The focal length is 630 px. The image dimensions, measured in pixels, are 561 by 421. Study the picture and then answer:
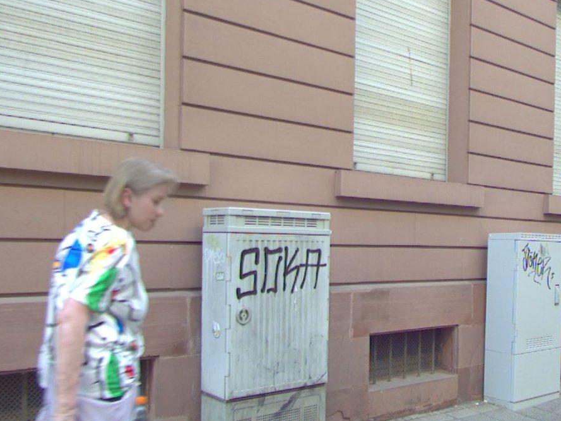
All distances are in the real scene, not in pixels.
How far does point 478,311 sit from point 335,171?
1.94m

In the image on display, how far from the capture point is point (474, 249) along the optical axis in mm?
5400

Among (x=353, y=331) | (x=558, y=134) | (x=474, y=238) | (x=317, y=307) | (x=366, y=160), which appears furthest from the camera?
(x=558, y=134)

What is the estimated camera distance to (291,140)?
432cm

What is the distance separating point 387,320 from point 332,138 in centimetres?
140

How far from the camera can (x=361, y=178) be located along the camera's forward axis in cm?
461

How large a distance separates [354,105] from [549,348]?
2.77 meters

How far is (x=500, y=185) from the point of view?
223 inches

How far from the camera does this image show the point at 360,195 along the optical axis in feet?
15.3

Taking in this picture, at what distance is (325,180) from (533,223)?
2.60 m

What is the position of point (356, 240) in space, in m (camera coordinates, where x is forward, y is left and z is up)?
(4.61, -0.58, -0.22)

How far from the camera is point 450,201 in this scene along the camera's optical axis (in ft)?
17.1

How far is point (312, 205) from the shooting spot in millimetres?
4408

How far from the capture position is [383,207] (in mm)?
4815

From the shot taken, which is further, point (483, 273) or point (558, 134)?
point (558, 134)

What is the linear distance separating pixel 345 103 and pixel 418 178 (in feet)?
2.84

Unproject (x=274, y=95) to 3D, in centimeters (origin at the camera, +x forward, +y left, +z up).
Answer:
(427, 2, 73)

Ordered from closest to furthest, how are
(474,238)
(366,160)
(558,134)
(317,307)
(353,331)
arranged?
(317,307) < (353,331) < (366,160) < (474,238) < (558,134)

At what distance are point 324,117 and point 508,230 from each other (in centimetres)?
202

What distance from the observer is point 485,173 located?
551 centimetres

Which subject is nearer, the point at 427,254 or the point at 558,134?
the point at 427,254

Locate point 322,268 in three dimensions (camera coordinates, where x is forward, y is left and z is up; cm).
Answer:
(441, -31, -39)

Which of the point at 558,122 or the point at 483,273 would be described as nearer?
the point at 483,273
